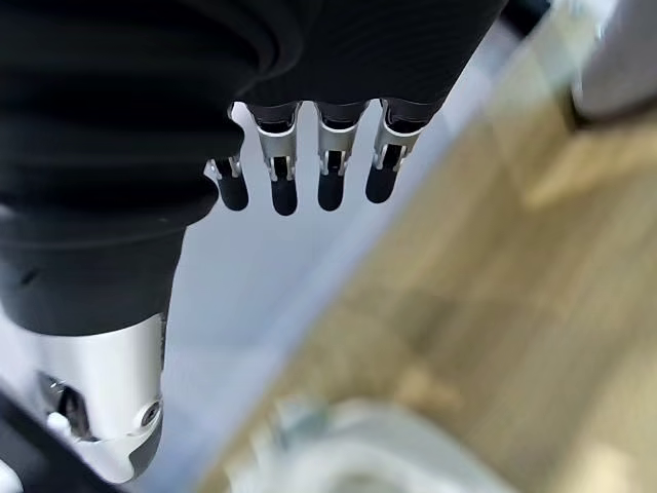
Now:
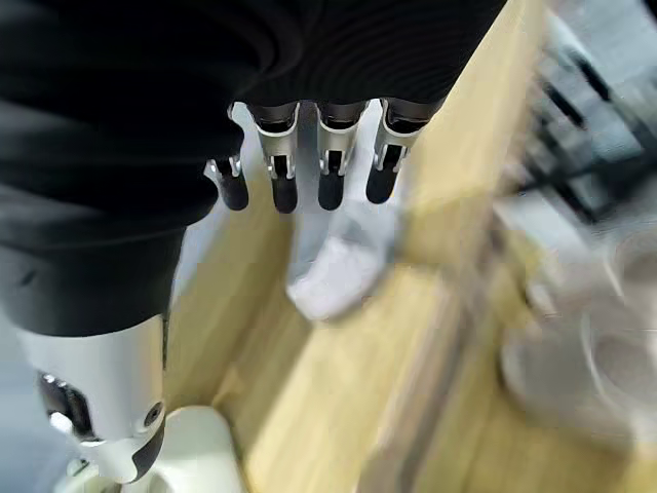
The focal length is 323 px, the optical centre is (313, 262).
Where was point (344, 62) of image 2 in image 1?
on the gripper
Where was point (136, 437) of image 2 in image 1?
on the gripper
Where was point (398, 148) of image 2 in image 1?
on the gripper
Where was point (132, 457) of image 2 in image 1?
on the gripper
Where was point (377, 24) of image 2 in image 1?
on the gripper
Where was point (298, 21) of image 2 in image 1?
on the gripper
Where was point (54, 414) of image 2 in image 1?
on the gripper
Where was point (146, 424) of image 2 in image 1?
on the gripper
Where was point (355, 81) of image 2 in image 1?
on the gripper
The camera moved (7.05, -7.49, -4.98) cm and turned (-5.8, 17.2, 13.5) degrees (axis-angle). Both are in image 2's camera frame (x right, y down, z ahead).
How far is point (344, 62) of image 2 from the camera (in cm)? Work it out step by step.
Same point in image 1: it moves with the camera, so can't triangulate
Depth ≈ 7.7 cm
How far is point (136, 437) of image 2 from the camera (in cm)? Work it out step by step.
Same point in image 1: it moves with the camera, so can't triangulate
Depth ≈ 7.1 cm
